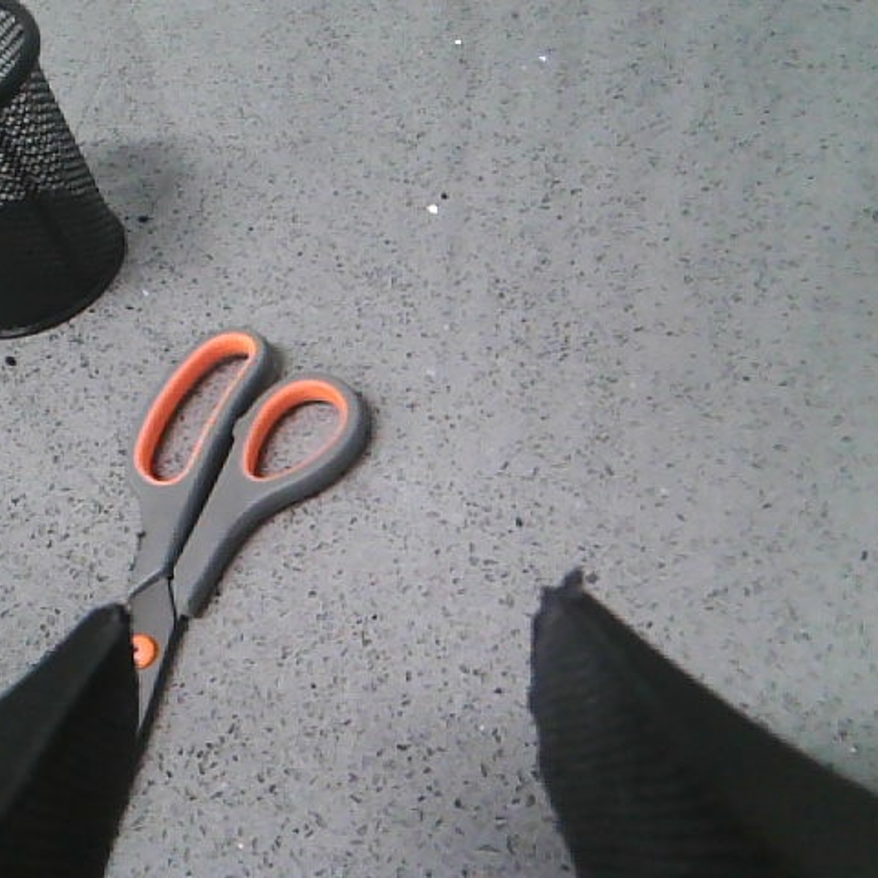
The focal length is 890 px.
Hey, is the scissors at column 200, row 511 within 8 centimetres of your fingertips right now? no
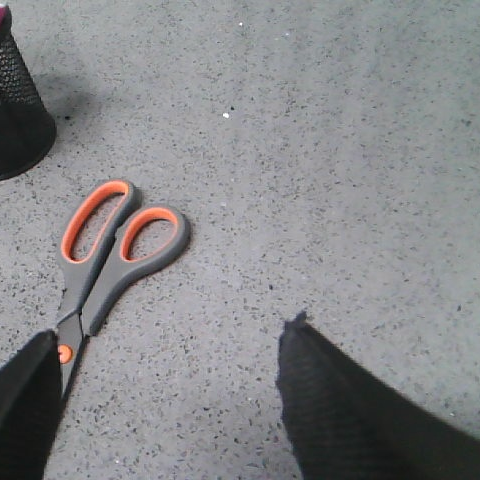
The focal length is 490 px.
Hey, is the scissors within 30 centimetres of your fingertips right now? yes
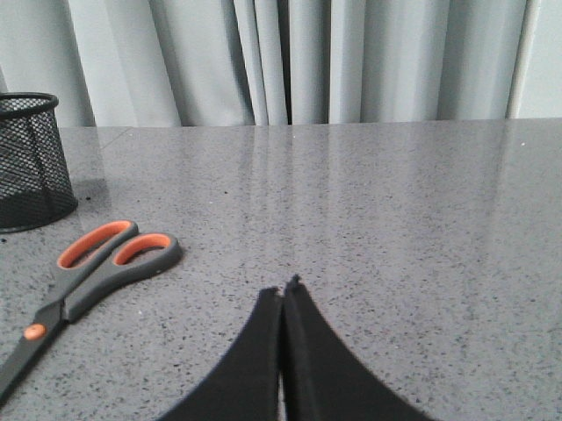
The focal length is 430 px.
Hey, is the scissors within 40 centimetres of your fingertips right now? yes
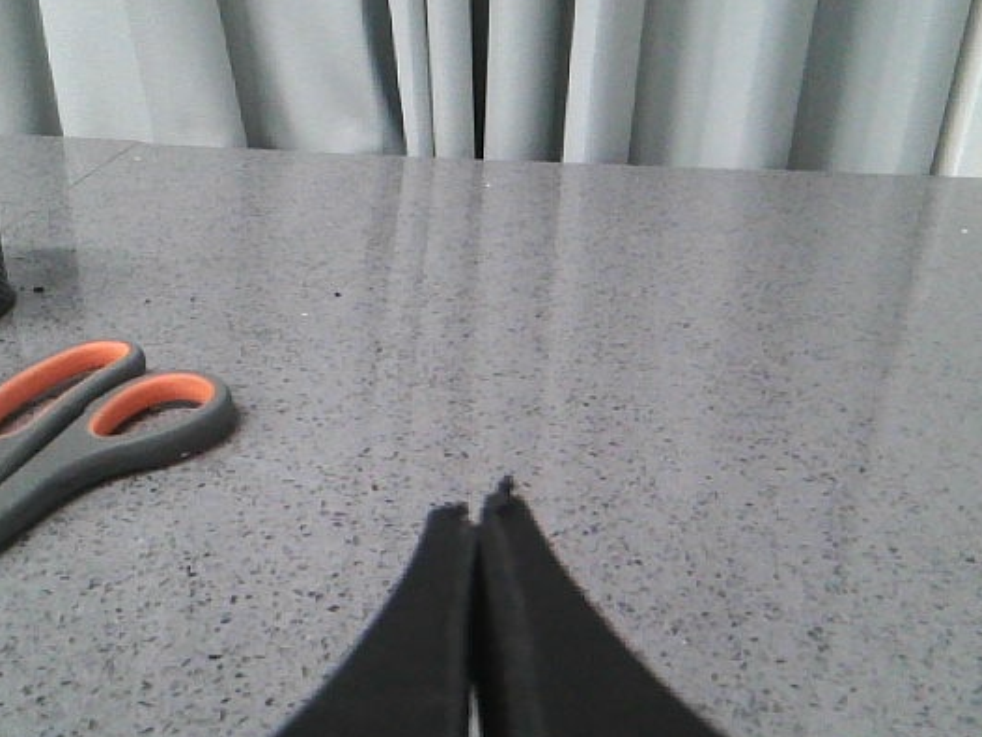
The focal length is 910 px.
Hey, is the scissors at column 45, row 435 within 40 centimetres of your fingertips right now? yes
